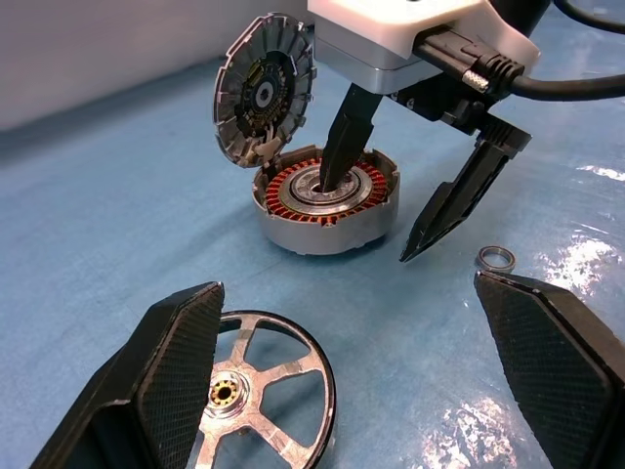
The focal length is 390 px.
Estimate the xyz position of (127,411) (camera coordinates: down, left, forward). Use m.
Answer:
(0.027, 0.029, 0.060)

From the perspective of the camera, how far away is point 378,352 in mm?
173

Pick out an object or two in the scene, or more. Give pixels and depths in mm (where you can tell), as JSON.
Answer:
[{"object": "spoked rotor", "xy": [267, 389]}, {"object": "small metal ring", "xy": [495, 257]}, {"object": "lid", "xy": [265, 90], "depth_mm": 216}]

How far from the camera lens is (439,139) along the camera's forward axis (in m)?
0.298

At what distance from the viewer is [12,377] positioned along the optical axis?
17.5 centimetres

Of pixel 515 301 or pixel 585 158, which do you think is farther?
pixel 585 158

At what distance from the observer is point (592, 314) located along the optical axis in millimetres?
72

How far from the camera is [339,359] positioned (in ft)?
0.564

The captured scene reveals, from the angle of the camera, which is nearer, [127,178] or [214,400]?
[214,400]

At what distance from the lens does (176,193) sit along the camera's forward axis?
0.881ft

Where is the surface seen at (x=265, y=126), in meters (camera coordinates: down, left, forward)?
(-0.069, 0.029, 0.233)

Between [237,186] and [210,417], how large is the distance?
16.7 cm

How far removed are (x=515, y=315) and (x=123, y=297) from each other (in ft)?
0.627

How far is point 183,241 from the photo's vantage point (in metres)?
0.233

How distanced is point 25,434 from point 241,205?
0.522 feet

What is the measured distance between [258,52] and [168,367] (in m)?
0.164

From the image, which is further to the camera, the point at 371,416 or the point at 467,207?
the point at 467,207

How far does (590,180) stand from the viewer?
0.835 feet
